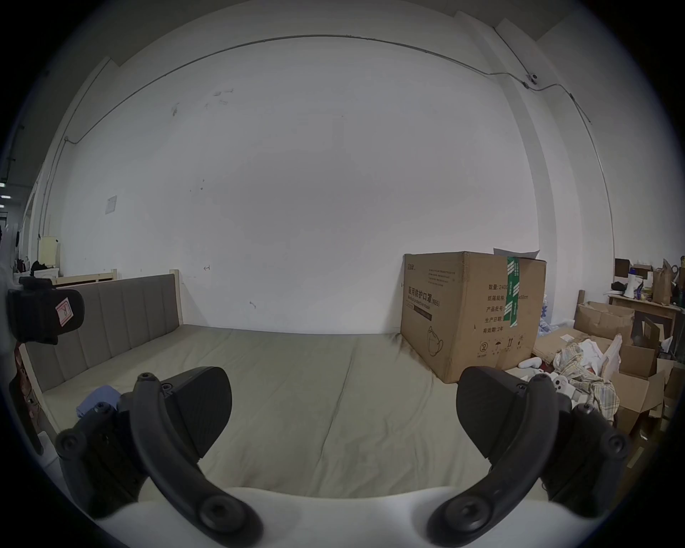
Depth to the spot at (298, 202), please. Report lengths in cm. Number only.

115.1

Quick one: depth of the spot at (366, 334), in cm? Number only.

119.3

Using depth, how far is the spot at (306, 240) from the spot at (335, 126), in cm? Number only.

81.0

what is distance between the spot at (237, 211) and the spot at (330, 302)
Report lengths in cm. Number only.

81.8

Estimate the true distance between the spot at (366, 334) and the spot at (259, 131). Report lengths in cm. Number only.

153.4

